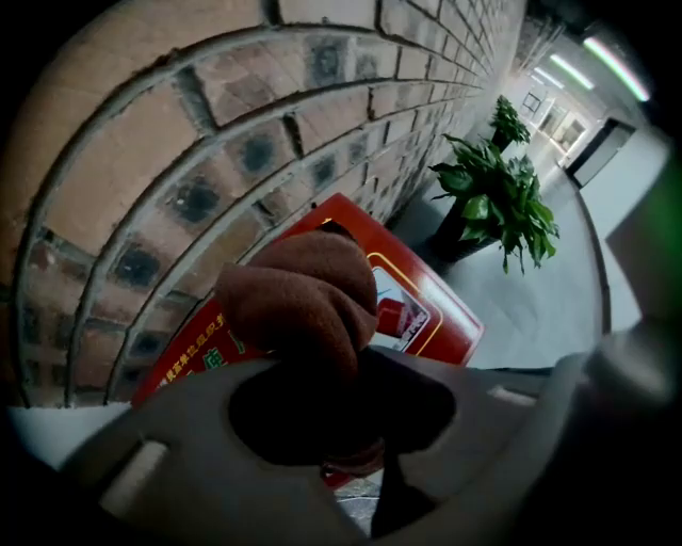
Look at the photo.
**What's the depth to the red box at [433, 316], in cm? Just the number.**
11.8

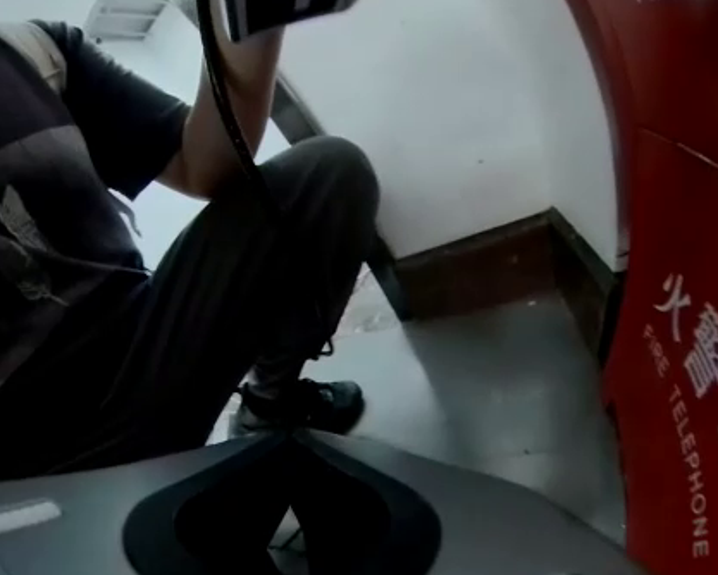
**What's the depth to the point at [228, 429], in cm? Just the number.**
42.1

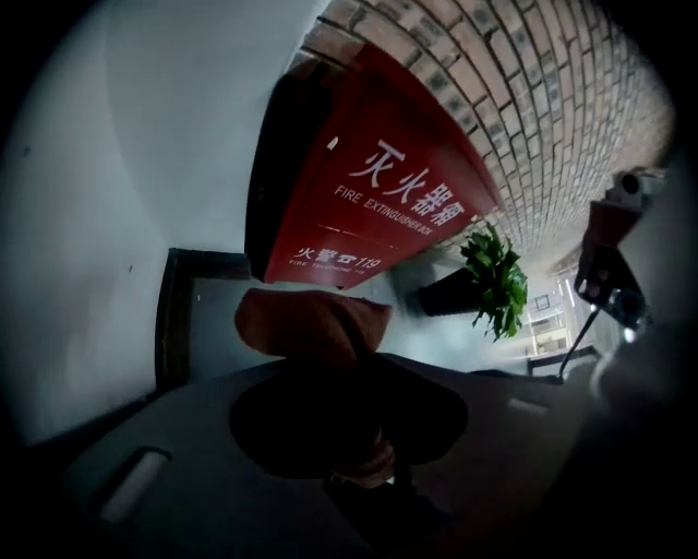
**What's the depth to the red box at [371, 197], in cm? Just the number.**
23.5

